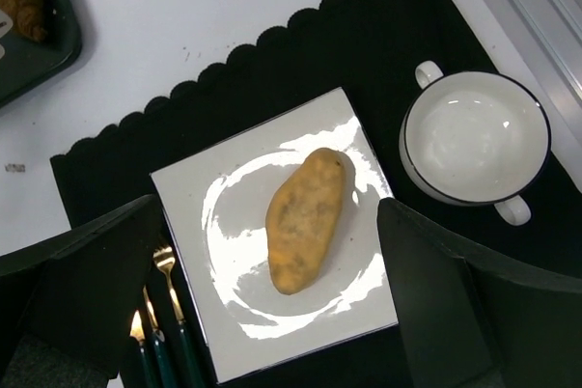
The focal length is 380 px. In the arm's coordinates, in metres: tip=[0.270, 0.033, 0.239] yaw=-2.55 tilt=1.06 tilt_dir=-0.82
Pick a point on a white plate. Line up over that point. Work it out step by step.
White plate: at (216, 193)
Where the gripper would land: (332, 214)
Offset right in the picture ~ -0.119 m
Offset up in the picture ~ 0.021 m
Picture right, in the arm's axes = (cos(yaw), sin(yaw)) = (cos(-2.55), sin(-2.55)) = (-0.830, -0.558)
Picture up, in the arm's axes = (-sin(yaw), cos(yaw)) = (0.558, -0.830)
Move = offset right * picture right + offset up * picture up = -0.119 * (-0.830, -0.558) + 0.021 * (0.558, -0.830) = (0.110, 0.049) m
Goal = tip + move = (0.270, 0.033) + (0.110, 0.049) = (0.380, 0.082) m
Distance to move = sqrt(0.110**2 + 0.049**2) = 0.120 m
Lined up before the move (within 0.02 m)? 0.120 >= 0.02, so no
